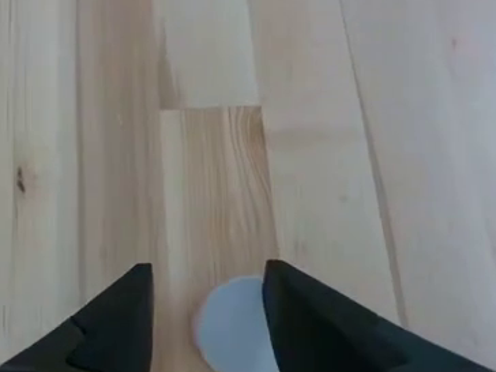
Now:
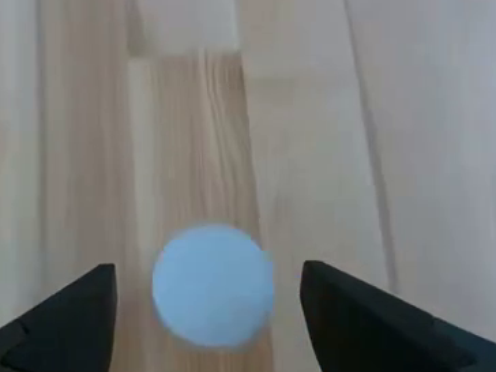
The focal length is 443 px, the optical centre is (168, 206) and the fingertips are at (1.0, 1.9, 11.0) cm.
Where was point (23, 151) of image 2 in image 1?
[63, 193]
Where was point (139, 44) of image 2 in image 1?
[169, 97]
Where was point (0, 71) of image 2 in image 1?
[42, 120]
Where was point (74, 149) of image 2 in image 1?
[110, 191]
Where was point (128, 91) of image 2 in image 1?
[160, 140]
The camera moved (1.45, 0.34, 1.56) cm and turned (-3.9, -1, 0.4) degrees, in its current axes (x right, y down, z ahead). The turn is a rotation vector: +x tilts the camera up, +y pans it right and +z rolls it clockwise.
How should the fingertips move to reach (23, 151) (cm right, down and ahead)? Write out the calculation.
Same point in image 1: (63, 193)
Lens distortion: small
Corrected for the turn = (63, 193) rotated by (3.9, 1, -0.4) degrees = (71, 164)
Shift in x = 71 − 23 = 48 px
Pixels from centre = 71 − 168 = -97 px
Depth = (focal length × move right − pixels from centre × move ahead) / shift = (443 × 1.45 − (-97) × 1.56) / 48 = (642.35 − (-151.32)) / 48 = 793.67 / 48 = 16.5 cm
Right of the camera = (x − centre x) × depth / focal length = (23 − 168) × 16.5 / 443 = -5.4 cm
Down from the camera = (y − centre y) × depth / focal length = (151 − 206) × 16.5 / 443 = -2.0 cm
Offset = (right, down, depth) − fingertips = (-5.4, -2.0, 16.5) − (1.0, 1.9, 11.0) = (-6.4, -3.9, 5.5) cm
Would the fingertips close on that exact spot? no
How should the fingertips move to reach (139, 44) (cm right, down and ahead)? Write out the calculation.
Same point in image 1: (169, 97)
Lens distortion: small
Corrected for the turn = (169, 97) rotated by (3.9, 1, -0.4) degrees = (176, 64)
Shift in x = 176 − 139 = 37 px
Pixels from centre = 176 − 168 = 8 px
Depth = (focal length × move right − pixels from centre × move ahead) / shift = (443 × 1.45 − 8 × 1.56) / 37 = (642.35 − 12.48) / 37 = 629.87 / 37 = 17.0 cm
Right of the camera = (x − centre x) × depth / focal length = (139 − 168) × 17.0 / 443 = -1.1 cm
Down from the camera = (y − centre y) × depth / focal length = (44 − 206) × 17.0 / 443 = -6.2 cm
Offset = (right, down, depth) − fingertips = (-1.1, -6.2, 17.0) − (1.0, 1.9, 11.0) = (-2.1, -8.1, 6.0) cm
Would the fingertips close on that exact spot? no
